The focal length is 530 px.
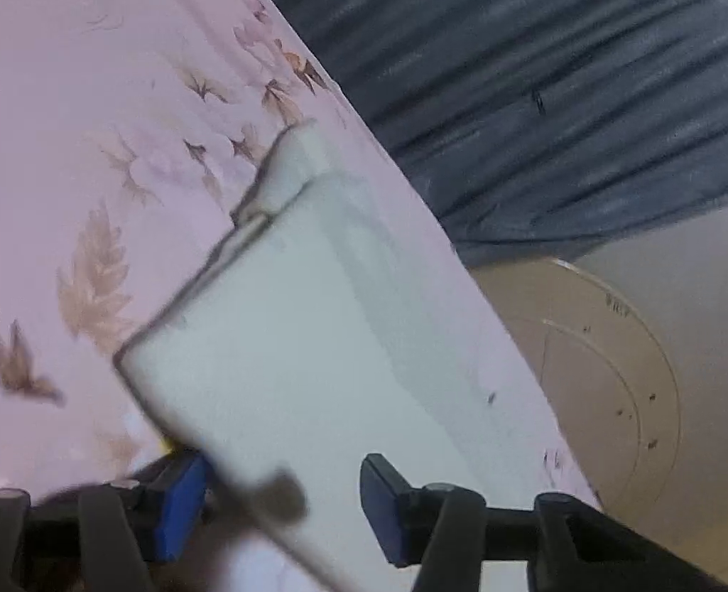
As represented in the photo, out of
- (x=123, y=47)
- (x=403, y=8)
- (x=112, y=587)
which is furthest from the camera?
(x=403, y=8)

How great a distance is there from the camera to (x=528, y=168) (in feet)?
5.269

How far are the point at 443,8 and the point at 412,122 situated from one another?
1.221 feet

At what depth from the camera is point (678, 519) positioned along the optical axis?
223.5 centimetres

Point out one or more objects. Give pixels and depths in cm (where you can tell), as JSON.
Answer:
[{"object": "curtain", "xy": [581, 35], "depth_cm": 135.2}, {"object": "cream round headboard", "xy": [616, 369], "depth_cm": 190.0}, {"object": "garment", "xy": [297, 354]}]

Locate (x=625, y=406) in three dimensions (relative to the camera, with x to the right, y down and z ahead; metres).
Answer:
(1.105, 0.430, 1.967)

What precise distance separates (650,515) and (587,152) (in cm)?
184.3

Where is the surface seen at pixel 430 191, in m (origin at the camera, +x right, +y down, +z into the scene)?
(0.217, -0.335, 1.664)

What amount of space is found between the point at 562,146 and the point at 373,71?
2.082ft

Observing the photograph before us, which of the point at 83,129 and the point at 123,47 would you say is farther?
the point at 123,47

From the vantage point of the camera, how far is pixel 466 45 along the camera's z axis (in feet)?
4.675

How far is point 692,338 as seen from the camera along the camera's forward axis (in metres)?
1.826

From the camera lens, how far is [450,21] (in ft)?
4.585

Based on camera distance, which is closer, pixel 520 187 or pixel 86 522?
pixel 86 522

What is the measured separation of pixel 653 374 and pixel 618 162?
34.51 inches

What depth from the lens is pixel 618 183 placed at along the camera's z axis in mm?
1585

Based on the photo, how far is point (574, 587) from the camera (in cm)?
6.3

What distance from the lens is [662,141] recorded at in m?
1.501
